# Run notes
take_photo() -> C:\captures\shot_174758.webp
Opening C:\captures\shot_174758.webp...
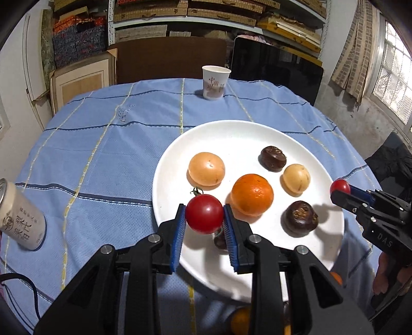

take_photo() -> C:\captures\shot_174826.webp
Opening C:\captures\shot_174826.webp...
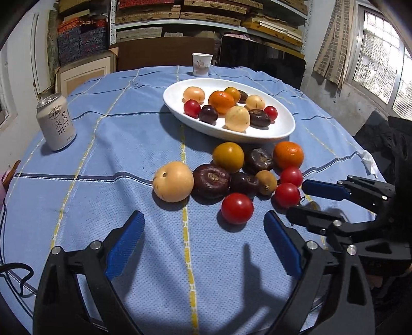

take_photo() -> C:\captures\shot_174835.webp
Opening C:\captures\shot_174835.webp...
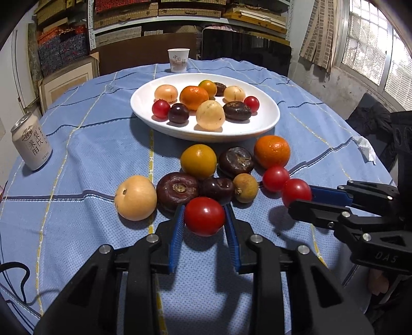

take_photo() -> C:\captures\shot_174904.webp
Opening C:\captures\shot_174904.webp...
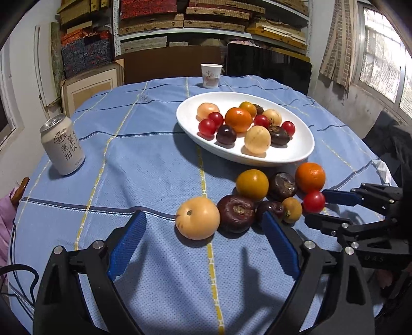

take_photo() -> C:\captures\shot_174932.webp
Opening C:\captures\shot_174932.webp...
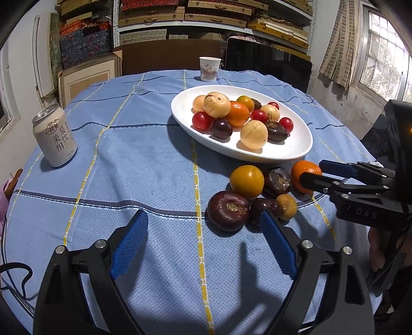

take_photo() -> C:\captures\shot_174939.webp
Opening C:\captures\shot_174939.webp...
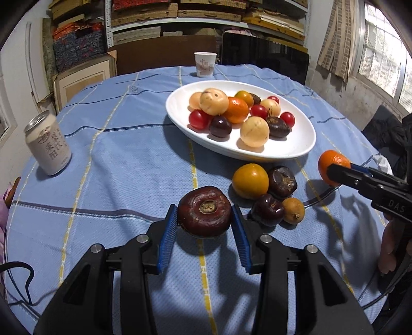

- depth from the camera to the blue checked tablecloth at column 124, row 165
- Depth: 0.184 m.
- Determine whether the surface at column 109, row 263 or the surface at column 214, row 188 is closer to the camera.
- The surface at column 109, row 263 is closest.
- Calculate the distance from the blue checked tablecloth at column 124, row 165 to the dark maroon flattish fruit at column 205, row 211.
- Just about 0.131 m.
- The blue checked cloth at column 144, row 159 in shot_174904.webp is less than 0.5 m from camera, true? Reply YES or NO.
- YES.
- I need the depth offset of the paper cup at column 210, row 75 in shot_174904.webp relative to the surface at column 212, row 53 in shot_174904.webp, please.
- Close to -0.619 m.
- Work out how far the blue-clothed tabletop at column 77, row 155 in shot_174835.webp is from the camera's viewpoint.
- 0.176 m.
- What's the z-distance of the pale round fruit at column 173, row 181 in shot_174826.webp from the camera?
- 0.142 m.
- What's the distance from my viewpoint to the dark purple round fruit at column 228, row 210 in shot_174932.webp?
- Maybe 0.142 m.
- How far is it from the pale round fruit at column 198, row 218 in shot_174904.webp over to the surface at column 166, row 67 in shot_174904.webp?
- Just about 1.331 m.
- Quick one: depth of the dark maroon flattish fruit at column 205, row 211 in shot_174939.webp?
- I'd say 0.110 m.
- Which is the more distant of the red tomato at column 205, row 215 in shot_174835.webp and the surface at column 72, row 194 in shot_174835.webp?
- The more distant is the surface at column 72, row 194 in shot_174835.webp.
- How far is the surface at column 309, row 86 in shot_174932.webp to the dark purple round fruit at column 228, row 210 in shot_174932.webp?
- The distance is about 1.973 m.
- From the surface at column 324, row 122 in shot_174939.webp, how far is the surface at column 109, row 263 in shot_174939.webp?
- My estimate is 0.476 m.
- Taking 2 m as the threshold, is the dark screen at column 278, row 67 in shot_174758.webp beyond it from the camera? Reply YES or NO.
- NO.
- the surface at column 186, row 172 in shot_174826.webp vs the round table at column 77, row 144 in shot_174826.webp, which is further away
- The round table at column 77, row 144 in shot_174826.webp is further.
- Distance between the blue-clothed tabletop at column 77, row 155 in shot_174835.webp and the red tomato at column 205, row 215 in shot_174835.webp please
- Around 0.204 m.
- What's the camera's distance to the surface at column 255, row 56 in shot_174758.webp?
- 0.932 m or so.
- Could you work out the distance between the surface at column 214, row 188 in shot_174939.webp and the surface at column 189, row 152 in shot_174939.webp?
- That's roughly 0.098 m.
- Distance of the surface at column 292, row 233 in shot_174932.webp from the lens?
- Roughly 0.079 m from the viewpoint.
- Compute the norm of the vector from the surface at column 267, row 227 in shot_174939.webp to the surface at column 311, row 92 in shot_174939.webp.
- approx 0.573 m
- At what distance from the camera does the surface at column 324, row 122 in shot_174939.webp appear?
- Looks like 0.312 m.
